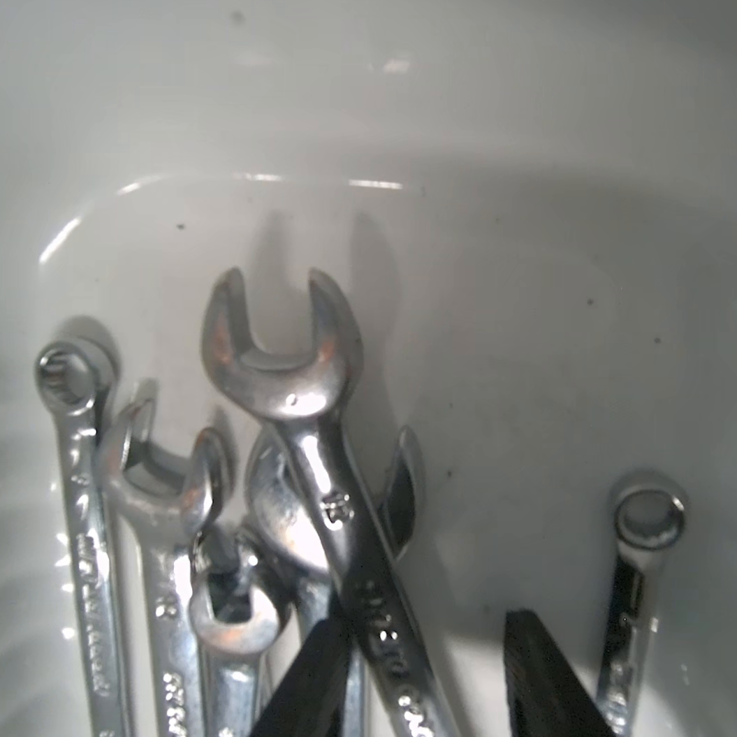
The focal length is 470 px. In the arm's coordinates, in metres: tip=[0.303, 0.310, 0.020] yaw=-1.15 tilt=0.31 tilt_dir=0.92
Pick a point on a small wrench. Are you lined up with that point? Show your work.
Small wrench: pixel (242, 603)
Going straight down, the gripper lands at: (415, 630)
Offset right in the image ~ -0.037 m
Offset up in the image ~ 0.002 m
Image right, in the arm's axes = (cos(yaw), sin(yaw)) = (cos(-1.15), sin(-1.15)) = (0.408, -0.913)
Image up, in the arm's axes = (-sin(yaw), cos(yaw)) = (0.913, 0.408)
Move = offset right * image right + offset up * image up = -0.037 * (0.408, -0.913) + 0.002 * (0.913, 0.408) = (-0.013, 0.035) m
Goal = tip + move = (0.303, 0.310) + (-0.013, 0.035) = (0.290, 0.345) m
Length of the move = sqrt((-0.013)**2 + 0.035**2) = 0.037 m
Lined up (within 0.02 m)? 0.037 >= 0.02, so no
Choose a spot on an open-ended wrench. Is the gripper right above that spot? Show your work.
Open-ended wrench: pixel (168, 501)
Going straight down, the gripper lands at: (415, 630)
Offset right in the image ~ -0.052 m
Offset up in the image ~ 0.022 m
Image right, in the arm's axes = (cos(yaw), sin(yaw)) = (cos(-1.15), sin(-1.15)) = (0.408, -0.913)
Image up, in the arm's axes = (-sin(yaw), cos(yaw)) = (0.913, 0.408)
Move = offset right * image right + offset up * image up = -0.052 * (0.408, -0.913) + 0.022 * (0.913, 0.408) = (-0.001, 0.056) m
Goal = tip + move = (0.303, 0.310) + (-0.001, 0.056) = (0.302, 0.366) m
Length of the move = sqrt((-0.001)**2 + 0.056**2) = 0.056 m
Lined up (within 0.02 m)? 0.056 >= 0.02, so no
